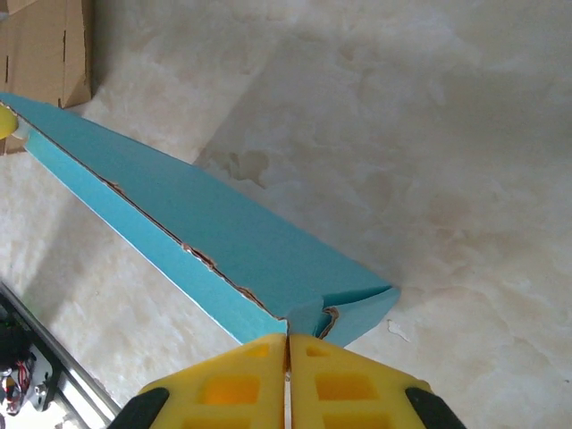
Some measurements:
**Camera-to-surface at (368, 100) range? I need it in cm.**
I'd say 23.4 cm.

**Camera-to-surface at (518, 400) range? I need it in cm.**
18.9 cm or so.

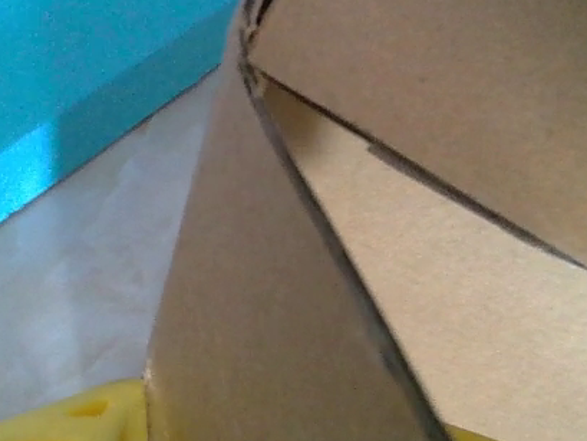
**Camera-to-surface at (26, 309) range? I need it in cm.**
I'd say 17.9 cm.

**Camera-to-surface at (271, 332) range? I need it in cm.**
6.2 cm or so.

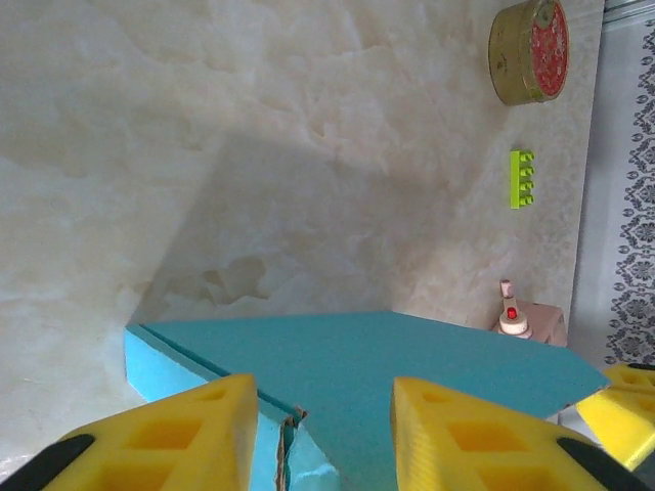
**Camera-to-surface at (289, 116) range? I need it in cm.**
I'd say 24.4 cm.

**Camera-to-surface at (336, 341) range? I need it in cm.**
20.1 cm or so.

